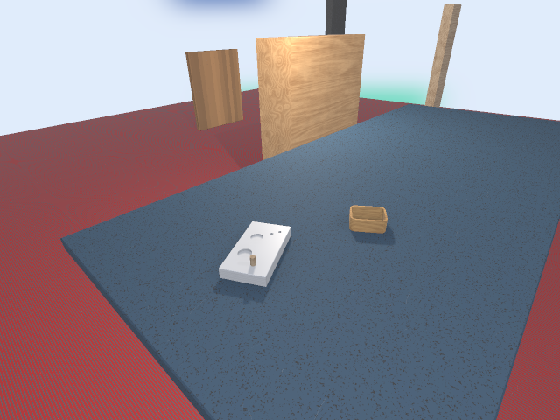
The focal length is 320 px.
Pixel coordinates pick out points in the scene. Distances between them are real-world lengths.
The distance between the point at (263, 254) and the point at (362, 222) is 212 millimeters.
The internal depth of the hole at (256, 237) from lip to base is 3 millimeters.
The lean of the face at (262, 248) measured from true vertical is 90°.
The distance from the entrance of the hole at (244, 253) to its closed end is 4 millimeters.
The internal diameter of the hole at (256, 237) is 23 millimeters.
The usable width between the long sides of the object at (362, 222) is 52 millimeters.
